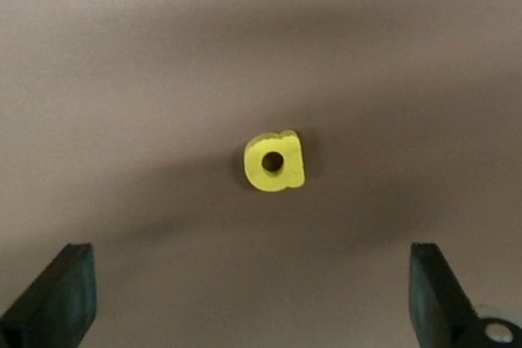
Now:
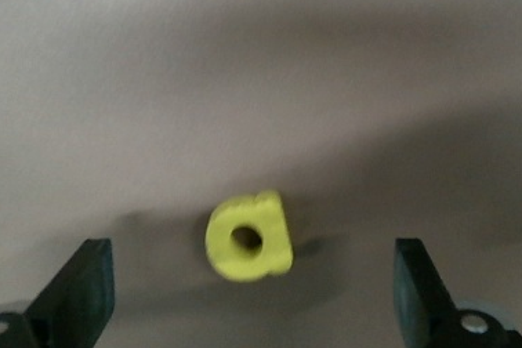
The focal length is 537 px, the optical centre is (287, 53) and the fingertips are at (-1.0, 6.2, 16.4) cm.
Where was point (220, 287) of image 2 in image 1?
[253, 196]
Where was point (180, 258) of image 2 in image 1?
[221, 177]
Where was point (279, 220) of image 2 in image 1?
[297, 149]
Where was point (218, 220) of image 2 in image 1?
[253, 148]
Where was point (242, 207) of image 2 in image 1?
[271, 140]
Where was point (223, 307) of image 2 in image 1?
[255, 210]
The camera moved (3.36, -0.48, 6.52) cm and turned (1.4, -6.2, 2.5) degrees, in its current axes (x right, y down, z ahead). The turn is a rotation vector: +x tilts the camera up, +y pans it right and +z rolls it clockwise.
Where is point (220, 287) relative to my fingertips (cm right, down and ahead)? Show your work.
Match in image 1: (253, 196)
Lens distortion: small
Corrected for the turn = (253, 196) rotated by (-1.4, 6.2, -2.5) degrees = (318, 210)
Parallax in x = 318 - 220 = 98 px
Pixels from centre = 318 - 287 = 31 px
Depth = (focal length · move right - pixels from centre · move ahead) / parallax = (537 · 3.36 - 31 · 6.52) / 98 = (1804.32 - 202.12) / 98 = 1602.2 / 98 = 16.3 cm
Right of the camera = (x - centre x) · depth / focal length = (220 - 287) · 16.3 / 537 = -2.0 cm
Down from the camera = (y - centre y) · depth / focal length = (287 - 53) · 16.3 / 537 = 7.1 cm
From the fingertips = (right, down, depth) - fingertips = (-2.0, 7.1, 16.3) - (-1.0, 6.2, 16.4) = (-1.0, 0.9, -0.1) cm
Would closing now pinch that exact spot? yes
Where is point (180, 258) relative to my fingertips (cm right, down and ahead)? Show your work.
Match in image 1: (221, 177)
Lens distortion: small
Corrected for the turn = (221, 177) rotated by (-1.4, 6.2, -2.5) degrees = (285, 192)
Parallax in x = 285 - 180 = 105 px
Pixels from centre = 285 - 287 = -2 px
Depth = (focal length · move right - pixels from centre · move ahead) / parallax = (537 · 3.36 - (-2) · 6.52) / 105 = (1804.32 - (-13.04)) / 105 = 1817.36 / 105 = 17.3 cm
Right of the camera = (x - centre x) · depth / focal length = (180 - 287) · 17.3 / 537 = -3.4 cm
Down from the camera = (y - centre y) · depth / focal length = (258 - 53) · 17.3 / 537 = 6.6 cm
From the fingertips = (right, down, depth) - fingertips = (-3.4, 6.6, 17.3) - (-1.0, 6.2, 16.4) = (-2.4, 0.4, 0.9) cm
Would closing now pinch that exact spot? maybe
